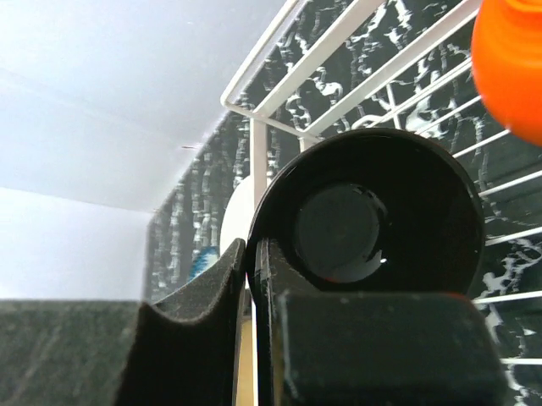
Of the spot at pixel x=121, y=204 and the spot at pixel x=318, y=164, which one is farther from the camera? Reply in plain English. That's the spot at pixel x=121, y=204.
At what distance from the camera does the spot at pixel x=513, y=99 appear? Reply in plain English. It's roughly 138 mm from the lens.
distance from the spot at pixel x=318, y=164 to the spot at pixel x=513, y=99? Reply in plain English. Estimated: 86 mm.
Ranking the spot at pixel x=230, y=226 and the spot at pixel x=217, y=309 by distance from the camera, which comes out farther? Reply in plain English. The spot at pixel x=230, y=226 is the more distant one.
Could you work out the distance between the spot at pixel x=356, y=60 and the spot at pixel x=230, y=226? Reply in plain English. Roughly 220 mm.
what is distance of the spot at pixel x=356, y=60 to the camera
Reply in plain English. About 344 mm.
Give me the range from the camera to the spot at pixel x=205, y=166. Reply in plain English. 674 mm from the camera.
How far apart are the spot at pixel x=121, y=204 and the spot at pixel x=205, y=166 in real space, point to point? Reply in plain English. Looks like 418 mm.
